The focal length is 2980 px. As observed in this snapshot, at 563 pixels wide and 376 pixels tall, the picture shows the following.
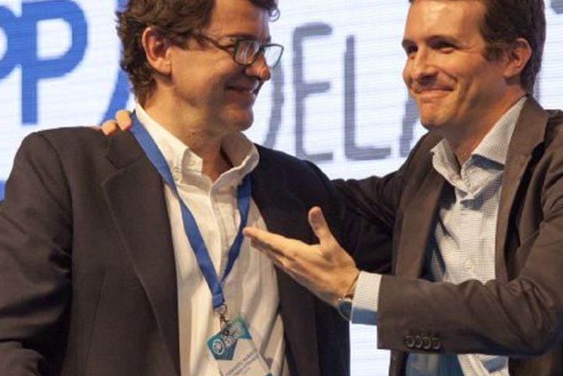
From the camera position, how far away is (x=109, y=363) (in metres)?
5.67

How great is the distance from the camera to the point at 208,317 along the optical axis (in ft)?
19.2

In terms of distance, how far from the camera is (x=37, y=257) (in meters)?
5.64

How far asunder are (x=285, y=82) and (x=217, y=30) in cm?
212

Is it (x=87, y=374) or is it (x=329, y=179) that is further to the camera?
(x=329, y=179)

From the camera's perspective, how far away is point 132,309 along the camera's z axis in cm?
572

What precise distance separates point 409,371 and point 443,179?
454mm

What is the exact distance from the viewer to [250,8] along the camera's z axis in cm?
632

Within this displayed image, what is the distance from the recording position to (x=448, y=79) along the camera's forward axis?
6.25 meters

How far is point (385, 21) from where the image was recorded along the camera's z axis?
819 cm

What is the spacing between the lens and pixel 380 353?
8.03 meters

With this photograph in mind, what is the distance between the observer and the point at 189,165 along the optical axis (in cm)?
616

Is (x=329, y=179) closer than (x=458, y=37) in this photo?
No

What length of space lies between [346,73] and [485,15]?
6.45ft

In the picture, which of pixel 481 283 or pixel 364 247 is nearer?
pixel 481 283

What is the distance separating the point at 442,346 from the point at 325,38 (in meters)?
3.07

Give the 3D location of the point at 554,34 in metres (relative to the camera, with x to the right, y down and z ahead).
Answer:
(0.71, -0.40, 7.78)

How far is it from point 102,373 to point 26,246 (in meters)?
0.28

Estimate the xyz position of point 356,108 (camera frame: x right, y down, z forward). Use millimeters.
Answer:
(208, -217, 8199)

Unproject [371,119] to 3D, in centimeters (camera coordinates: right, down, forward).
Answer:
(25, -19, 816)

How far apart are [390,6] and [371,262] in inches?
61.2
